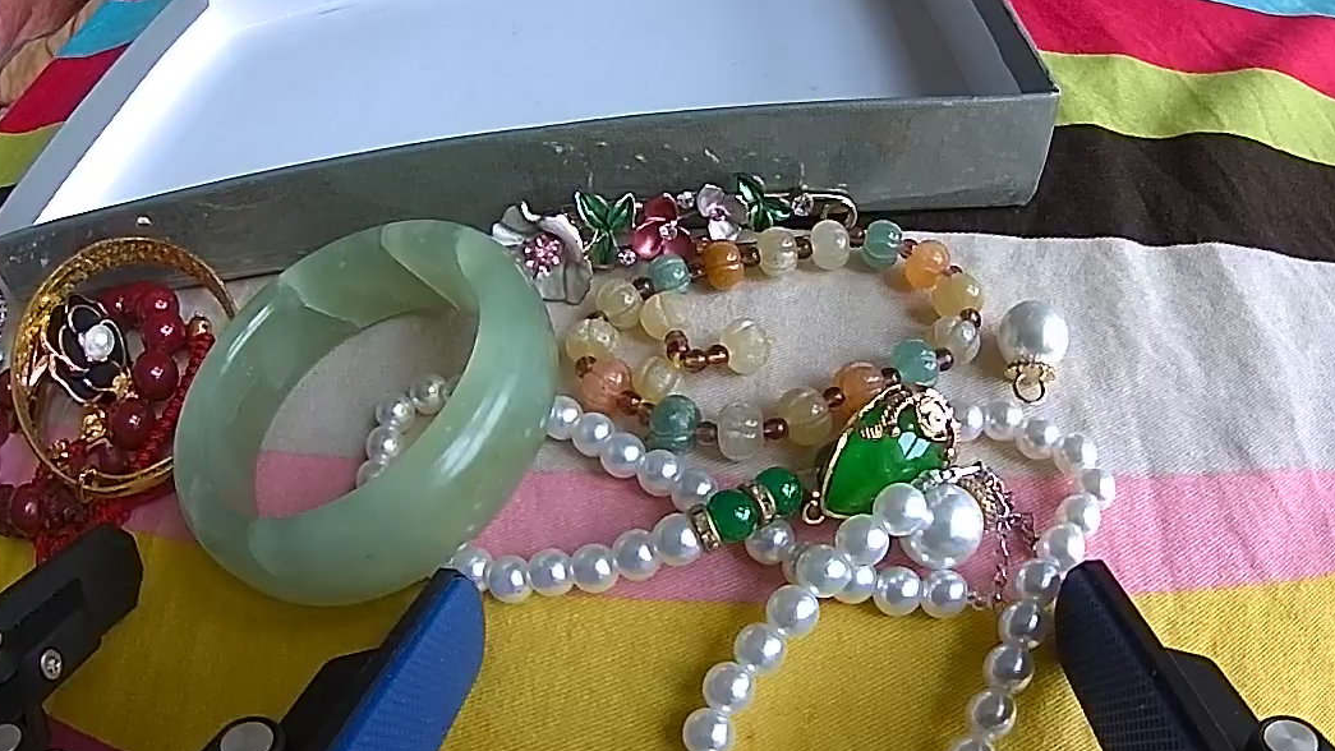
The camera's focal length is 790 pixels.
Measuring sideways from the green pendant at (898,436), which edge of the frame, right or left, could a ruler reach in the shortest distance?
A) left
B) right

B

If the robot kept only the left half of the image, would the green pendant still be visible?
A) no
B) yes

A

